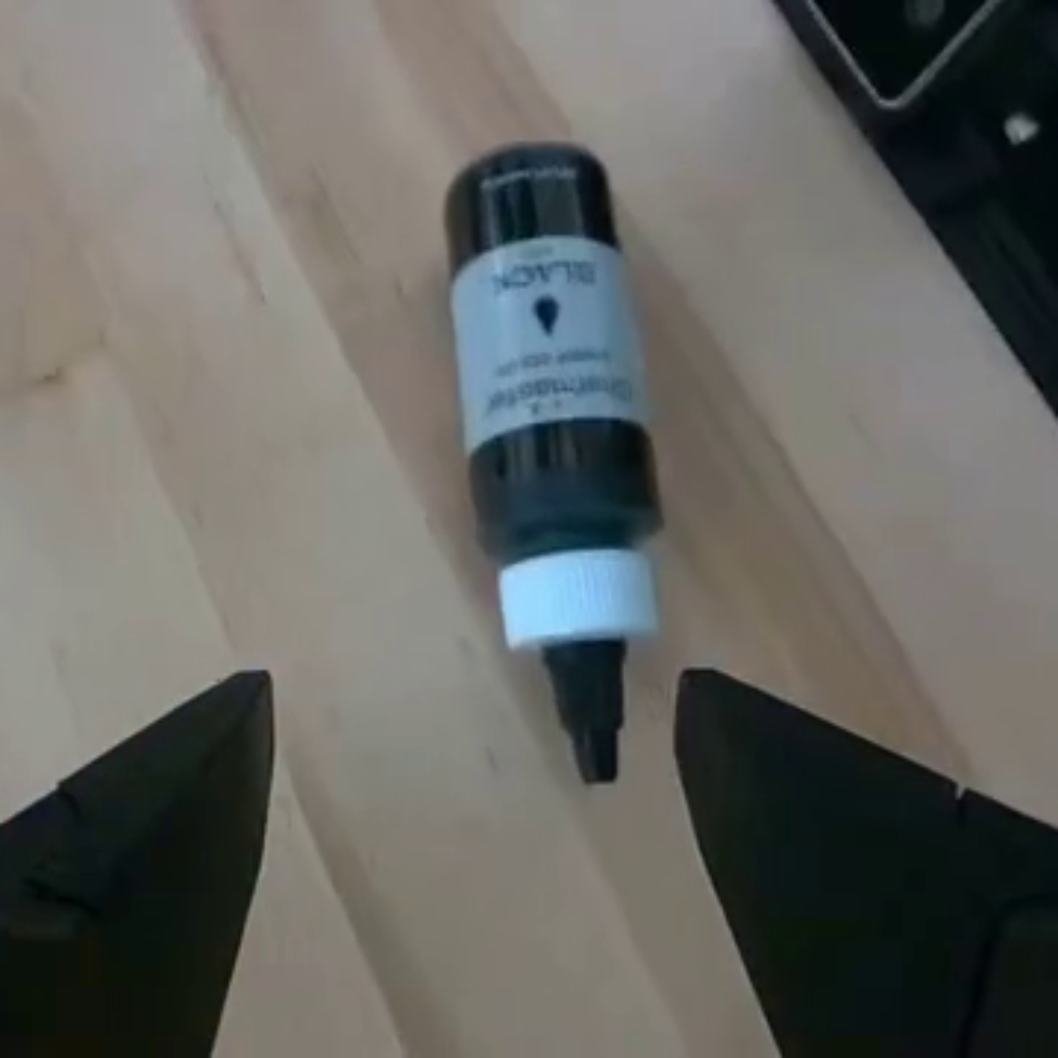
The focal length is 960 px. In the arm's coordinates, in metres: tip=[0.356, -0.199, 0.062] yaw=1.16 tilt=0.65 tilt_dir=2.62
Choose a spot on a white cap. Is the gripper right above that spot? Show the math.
White cap: pixel (577, 592)
Where the gripper would land: (414, 755)
Error right in the image ≈ 0.025 m
Error up in the image ≈ 0.025 m
Image right, in the arm's axes = (cos(yaw), sin(yaw)) = (cos(1.16), sin(1.16)) = (0.399, 0.917)
Image up, in the arm's axes = (-sin(yaw), cos(yaw)) = (-0.917, 0.399)
Move = error right * image right + error up * image up = 0.025 * (0.399, 0.917) + 0.025 * (-0.917, 0.399) = (-0.013, 0.033) m
New position = tip + move = (0.356, -0.199) + (-0.013, 0.033) = (0.343, -0.166) m
Length of the move = sqrt((-0.013)^2 + 0.033^2) = 0.035 m
Lined up (within 0.02 m)? 0.035 >= 0.02, so no
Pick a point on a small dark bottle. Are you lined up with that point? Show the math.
Small dark bottle: pixel (551, 368)
Where the gripper would land: (414, 755)
Error right in the image ≈ 0.022 m
Error up in the image ≈ 0.065 m
Image right, in the arm's axes = (cos(yaw), sin(yaw)) = (cos(1.16), sin(1.16)) = (0.399, 0.917)
Image up, in the arm's axes = (-sin(yaw), cos(yaw)) = (-0.917, 0.399)
Move = error right * image right + error up * image up = 0.022 * (0.399, 0.917) + 0.065 * (-0.917, 0.399) = (-0.051, 0.046) m
New position = tip + move = (0.356, -0.199) + (-0.051, 0.046) = (0.305, -0.153) m
Length of the move = sqrt((-0.051)^2 + 0.046^2) = 0.069 m
Lined up (within 0.02 m)? 0.069 >= 0.02, so no
